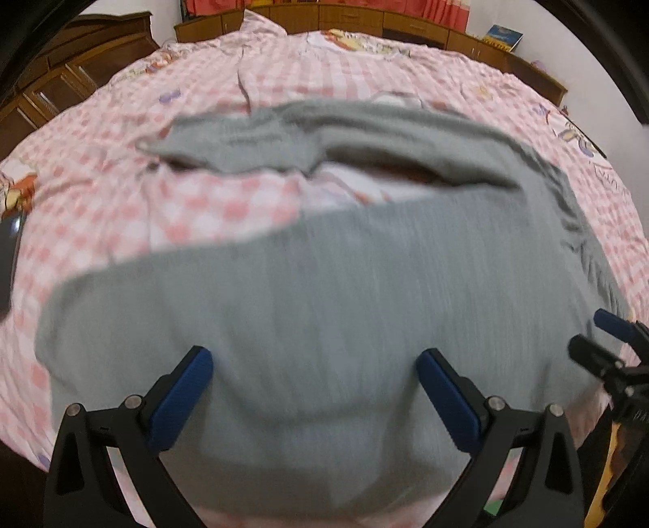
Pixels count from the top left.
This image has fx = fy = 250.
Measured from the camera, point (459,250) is 0.14m away.
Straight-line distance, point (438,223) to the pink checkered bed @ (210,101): 0.35m.
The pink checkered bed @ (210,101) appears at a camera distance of 0.27m.
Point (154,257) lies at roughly 0.14m from the camera.
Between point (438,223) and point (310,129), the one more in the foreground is point (438,223).
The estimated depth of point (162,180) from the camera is 0.18m.
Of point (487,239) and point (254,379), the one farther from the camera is point (487,239).
